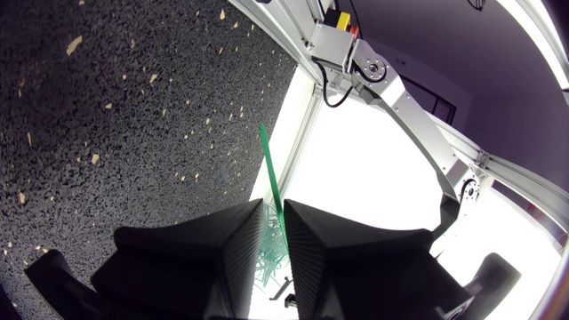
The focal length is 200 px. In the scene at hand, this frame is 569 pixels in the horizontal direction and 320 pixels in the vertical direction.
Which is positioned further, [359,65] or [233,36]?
[359,65]

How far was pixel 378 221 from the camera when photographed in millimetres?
708

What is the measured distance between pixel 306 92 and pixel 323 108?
166 mm

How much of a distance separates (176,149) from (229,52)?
0.09 m

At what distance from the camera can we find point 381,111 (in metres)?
0.64

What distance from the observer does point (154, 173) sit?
0.13 metres

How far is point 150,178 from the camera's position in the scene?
12.8 cm

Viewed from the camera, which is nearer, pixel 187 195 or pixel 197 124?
pixel 197 124

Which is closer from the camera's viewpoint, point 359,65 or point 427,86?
point 359,65

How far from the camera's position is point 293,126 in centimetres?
59.5

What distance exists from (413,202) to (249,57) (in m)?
0.79

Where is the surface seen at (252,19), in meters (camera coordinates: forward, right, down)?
(0.155, -0.022, -0.119)

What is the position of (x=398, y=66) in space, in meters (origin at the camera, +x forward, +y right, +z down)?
(2.200, 1.656, -1.133)

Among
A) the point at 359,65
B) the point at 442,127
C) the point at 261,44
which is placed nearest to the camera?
the point at 261,44

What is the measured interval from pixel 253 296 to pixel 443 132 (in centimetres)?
89.8

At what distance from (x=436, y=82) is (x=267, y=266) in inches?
118.11

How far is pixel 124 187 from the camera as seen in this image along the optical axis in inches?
4.15

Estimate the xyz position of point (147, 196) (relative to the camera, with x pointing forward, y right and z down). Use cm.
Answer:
(13.0, -9.9, 3.5)

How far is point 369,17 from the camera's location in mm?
1749

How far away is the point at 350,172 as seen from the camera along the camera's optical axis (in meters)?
0.71

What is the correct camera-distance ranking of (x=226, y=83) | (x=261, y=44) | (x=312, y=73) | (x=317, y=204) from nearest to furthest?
(x=226, y=83), (x=261, y=44), (x=312, y=73), (x=317, y=204)

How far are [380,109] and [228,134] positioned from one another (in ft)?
1.96

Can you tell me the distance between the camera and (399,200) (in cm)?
66.6
